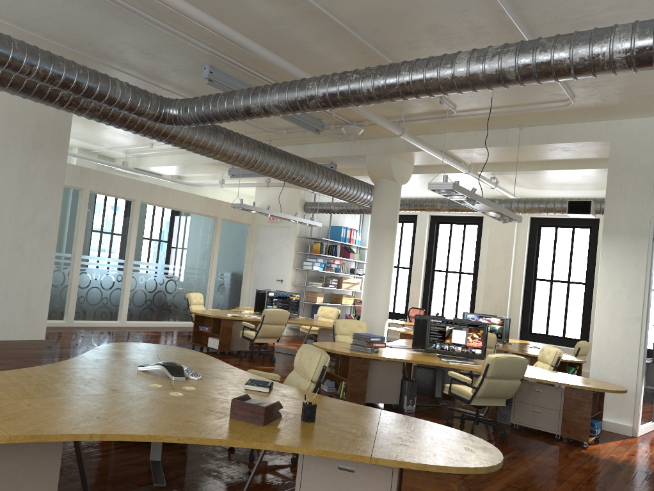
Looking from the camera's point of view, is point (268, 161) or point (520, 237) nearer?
point (268, 161)

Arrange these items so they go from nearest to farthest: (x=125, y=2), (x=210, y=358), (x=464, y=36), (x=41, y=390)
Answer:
(x=41, y=390), (x=210, y=358), (x=125, y=2), (x=464, y=36)

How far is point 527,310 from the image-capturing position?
16.5 metres

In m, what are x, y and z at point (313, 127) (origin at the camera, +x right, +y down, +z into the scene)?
(-0.24, -2.05, 9.95)

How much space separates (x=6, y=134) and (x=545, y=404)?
29.2 feet

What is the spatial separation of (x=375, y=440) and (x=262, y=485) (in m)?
1.41

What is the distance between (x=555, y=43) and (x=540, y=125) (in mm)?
5307

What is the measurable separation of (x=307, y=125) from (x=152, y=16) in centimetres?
395

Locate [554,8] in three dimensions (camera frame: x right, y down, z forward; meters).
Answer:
(2.10, -2.24, 5.89)

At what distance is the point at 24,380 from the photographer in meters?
3.51

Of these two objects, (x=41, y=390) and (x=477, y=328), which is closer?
(x=41, y=390)

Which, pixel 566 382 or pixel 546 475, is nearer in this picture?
pixel 546 475

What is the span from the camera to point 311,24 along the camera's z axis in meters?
6.38

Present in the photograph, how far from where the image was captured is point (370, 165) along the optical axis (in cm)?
1133

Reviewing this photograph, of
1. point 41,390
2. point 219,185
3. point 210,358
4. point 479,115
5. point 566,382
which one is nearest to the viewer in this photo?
point 41,390

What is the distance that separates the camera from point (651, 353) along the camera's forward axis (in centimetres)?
921

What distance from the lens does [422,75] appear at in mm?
5207

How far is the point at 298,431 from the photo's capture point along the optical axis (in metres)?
3.38

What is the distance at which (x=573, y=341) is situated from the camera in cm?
1589

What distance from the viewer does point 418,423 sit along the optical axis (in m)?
4.09

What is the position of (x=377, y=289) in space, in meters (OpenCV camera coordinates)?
(0.92, 0.84, 11.23)

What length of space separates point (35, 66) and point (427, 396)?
7.41 meters

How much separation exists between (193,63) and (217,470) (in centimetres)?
550
